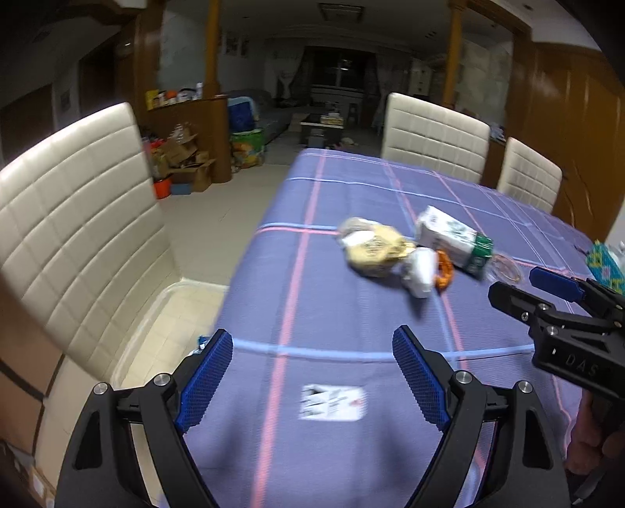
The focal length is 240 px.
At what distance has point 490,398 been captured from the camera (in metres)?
0.06

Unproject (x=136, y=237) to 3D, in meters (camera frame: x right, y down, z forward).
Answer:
(-0.377, -0.060, 0.411)

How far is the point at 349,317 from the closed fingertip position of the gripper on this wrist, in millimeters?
82

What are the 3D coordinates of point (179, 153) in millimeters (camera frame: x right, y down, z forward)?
(-1172, -983, 1717)

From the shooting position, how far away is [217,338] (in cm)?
9.7

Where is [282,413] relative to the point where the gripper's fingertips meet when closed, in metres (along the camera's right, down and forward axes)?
(-0.020, 0.066, 0.009)

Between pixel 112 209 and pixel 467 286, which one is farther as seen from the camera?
pixel 112 209

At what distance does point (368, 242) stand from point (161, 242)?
493 mm

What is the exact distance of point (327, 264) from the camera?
0.25 meters

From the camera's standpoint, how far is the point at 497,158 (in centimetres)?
149.0

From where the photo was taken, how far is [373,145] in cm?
371.7

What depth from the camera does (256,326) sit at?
19.1 cm

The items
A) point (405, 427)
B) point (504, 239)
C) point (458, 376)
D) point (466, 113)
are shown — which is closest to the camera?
point (458, 376)

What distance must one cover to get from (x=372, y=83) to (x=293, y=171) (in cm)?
580.8

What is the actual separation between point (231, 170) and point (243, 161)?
25.7 centimetres

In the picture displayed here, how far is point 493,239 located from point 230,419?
45.2 cm

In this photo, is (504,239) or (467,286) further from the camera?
(504,239)

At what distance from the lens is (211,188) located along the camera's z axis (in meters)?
2.06

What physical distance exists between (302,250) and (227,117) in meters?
2.21

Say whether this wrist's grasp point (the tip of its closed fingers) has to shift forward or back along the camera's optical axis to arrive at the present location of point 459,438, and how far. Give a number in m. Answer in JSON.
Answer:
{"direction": "back", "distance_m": 0.087}

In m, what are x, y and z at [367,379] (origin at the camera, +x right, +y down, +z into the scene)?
(0.041, 0.086, 0.162)

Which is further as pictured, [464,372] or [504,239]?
[504,239]

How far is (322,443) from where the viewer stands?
125 millimetres

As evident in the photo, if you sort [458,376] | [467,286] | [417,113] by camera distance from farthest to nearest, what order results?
1. [417,113]
2. [467,286]
3. [458,376]

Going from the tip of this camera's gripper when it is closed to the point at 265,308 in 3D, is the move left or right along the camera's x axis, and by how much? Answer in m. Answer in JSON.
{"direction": "left", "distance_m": 0.042}

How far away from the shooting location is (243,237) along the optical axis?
1530mm
